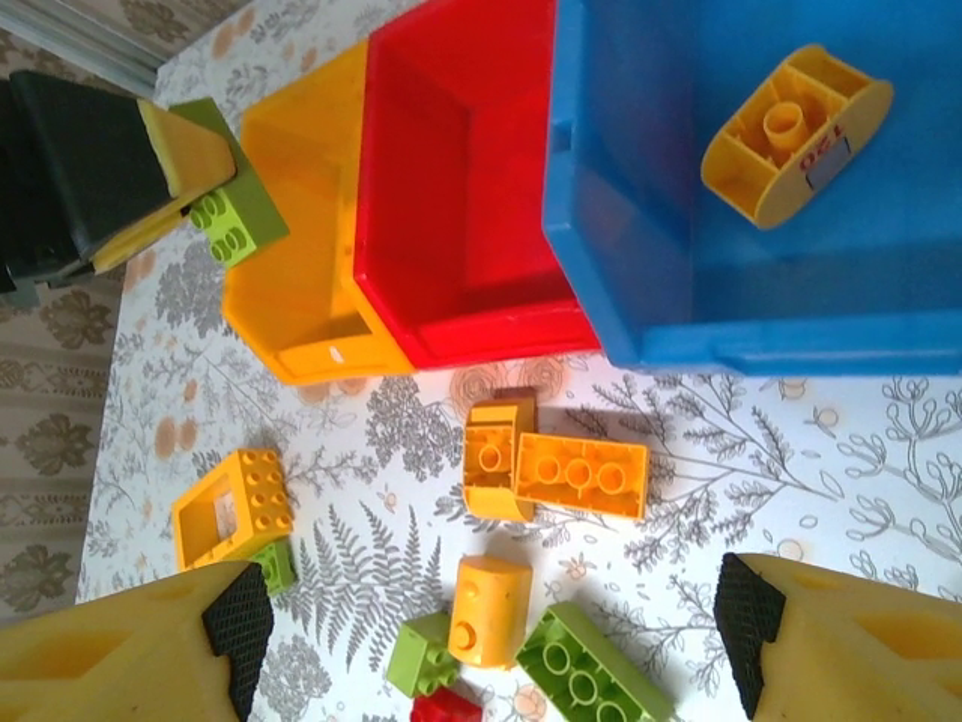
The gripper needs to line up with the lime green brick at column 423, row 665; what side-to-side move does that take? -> It comes to 1.2 inches to the left.
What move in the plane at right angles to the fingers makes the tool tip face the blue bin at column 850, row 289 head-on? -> I'd say 5.7 inches to the right and 0.0 inches up.
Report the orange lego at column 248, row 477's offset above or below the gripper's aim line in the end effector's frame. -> In the tool frame, the vertical correction needed to align with the orange lego at column 248, row 477 is 6.8 inches down.
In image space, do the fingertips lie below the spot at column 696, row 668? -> No.
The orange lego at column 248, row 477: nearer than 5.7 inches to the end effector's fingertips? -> no
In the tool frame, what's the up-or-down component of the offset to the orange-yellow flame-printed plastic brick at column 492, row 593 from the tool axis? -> Estimate: 5.7 inches down.
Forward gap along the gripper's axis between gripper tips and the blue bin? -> 5.9 inches.
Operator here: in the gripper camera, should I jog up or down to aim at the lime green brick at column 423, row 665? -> I'd say down.
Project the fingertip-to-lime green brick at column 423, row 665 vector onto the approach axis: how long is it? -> That'd be 5.1 inches.
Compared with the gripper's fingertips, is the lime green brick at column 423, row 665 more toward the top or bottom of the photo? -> The lime green brick at column 423, row 665 is closer to the bottom edge than the gripper's fingertips.
